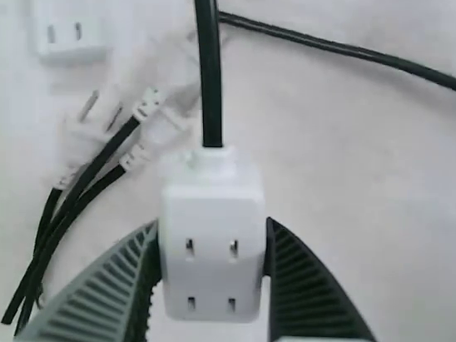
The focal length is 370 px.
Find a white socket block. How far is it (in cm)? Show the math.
Position in the image: (212, 217)
Edges: (212, 148), (212, 319)
Apparent span = 319 - 148 = 171 px
Actual span ≈ 5.4 cm
Distance = focal length × actual span / apparent span = 370 × 5.4 / 171 = 11.7 cm
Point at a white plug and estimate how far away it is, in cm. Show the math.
Position in the image: (66, 1)
Edges: (32, 14), (101, 10)
Apparent span = √((101 - 32)² + (14 - 10)²) = 69 px
Actual span ≈ 3.3 cm
Distance = focal length × actual span / apparent span = 370 × 3.3 / 69 = 17.7 cm
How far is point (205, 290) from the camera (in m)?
0.11
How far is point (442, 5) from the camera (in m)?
0.17
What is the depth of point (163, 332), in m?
0.20
